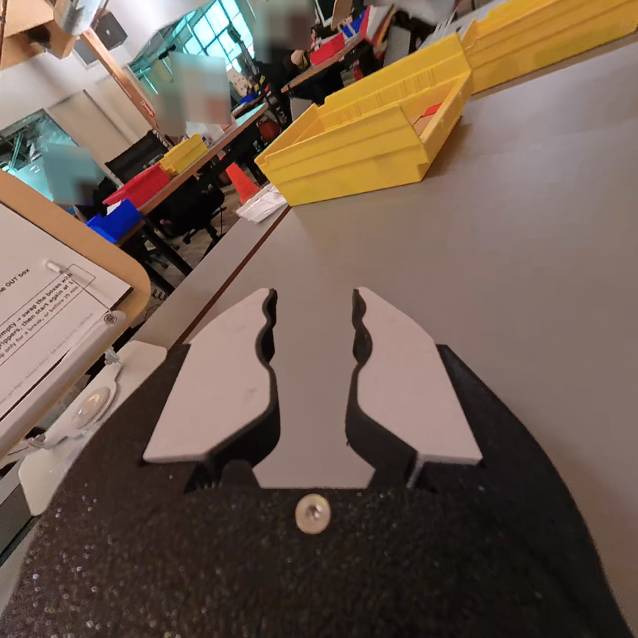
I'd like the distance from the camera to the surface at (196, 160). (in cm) About 171.9 cm
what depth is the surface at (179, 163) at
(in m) About 1.658 m
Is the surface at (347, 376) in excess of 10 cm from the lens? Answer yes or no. Yes
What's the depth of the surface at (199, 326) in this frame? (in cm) About 42.8 cm
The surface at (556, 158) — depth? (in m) About 0.298 m
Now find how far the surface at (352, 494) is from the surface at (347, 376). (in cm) About 19.6 cm
